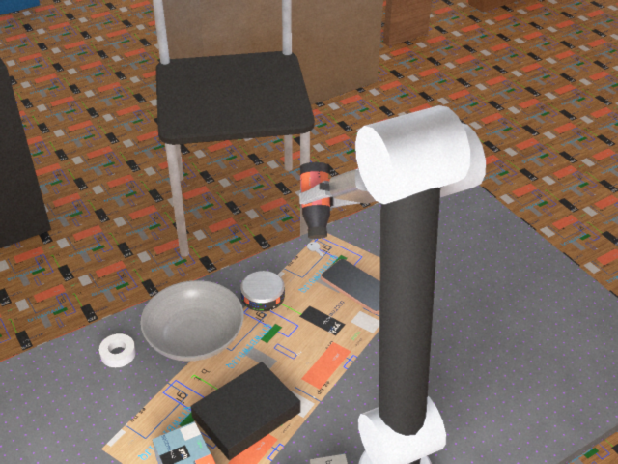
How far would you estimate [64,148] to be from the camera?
2984 mm

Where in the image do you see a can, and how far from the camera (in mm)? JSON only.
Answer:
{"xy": [263, 291], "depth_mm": 1585}

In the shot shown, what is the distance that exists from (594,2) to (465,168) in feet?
10.779

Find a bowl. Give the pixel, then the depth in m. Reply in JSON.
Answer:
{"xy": [192, 320], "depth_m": 1.570}

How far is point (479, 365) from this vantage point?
4.923ft

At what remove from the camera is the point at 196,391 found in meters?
1.454

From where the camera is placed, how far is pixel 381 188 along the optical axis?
0.931 meters

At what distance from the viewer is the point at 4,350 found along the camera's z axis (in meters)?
2.295

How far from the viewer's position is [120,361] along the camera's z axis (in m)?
1.482

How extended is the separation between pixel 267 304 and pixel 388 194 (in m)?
0.701

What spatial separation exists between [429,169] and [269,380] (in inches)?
25.38

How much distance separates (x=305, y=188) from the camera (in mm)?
1280

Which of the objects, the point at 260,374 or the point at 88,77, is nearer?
the point at 260,374

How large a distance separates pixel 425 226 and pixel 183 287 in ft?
2.388

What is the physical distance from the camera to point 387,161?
2.944 feet

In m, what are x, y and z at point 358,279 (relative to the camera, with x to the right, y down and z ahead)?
(0.099, 0.095, 1.647)

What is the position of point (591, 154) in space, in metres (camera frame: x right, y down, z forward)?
(1.020, -0.281, 2.982)

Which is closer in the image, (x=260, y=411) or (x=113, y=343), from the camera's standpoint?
(x=260, y=411)

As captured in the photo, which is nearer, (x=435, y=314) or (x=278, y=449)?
(x=278, y=449)
